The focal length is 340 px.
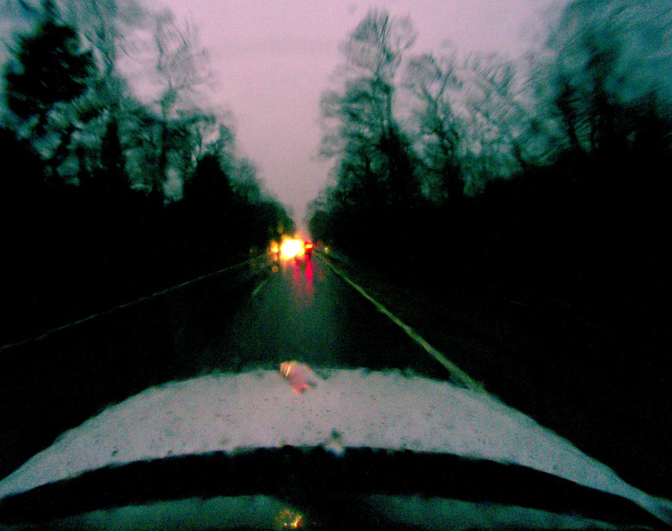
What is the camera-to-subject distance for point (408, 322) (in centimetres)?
678

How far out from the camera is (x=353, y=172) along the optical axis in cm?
4422

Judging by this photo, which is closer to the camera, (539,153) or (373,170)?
(539,153)

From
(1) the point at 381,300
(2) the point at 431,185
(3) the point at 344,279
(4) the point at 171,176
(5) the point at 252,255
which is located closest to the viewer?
(1) the point at 381,300

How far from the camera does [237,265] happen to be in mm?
24223

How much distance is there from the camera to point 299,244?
98.0 ft

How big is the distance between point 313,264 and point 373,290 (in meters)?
19.4

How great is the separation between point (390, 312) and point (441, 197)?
19666 millimetres

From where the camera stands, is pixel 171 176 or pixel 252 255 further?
pixel 252 255

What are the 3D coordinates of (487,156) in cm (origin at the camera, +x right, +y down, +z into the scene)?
(750, -538, 1738)

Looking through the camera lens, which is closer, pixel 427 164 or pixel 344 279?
pixel 344 279

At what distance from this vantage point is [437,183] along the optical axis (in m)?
25.6

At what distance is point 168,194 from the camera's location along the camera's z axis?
2768cm

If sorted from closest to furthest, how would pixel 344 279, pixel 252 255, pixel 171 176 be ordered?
1. pixel 344 279
2. pixel 171 176
3. pixel 252 255

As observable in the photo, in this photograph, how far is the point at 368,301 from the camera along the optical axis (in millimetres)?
9082

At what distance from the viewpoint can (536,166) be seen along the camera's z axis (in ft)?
46.6

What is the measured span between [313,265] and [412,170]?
446 inches

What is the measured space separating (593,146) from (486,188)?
14.7 ft

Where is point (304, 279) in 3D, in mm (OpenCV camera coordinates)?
(-2797, 1214, 29998)

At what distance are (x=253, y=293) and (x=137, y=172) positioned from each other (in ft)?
74.6

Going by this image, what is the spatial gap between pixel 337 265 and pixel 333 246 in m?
14.8

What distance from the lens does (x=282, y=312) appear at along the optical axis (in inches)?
298

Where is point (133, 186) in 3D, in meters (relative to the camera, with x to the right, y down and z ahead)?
(-13.56, -5.19, 21.01)
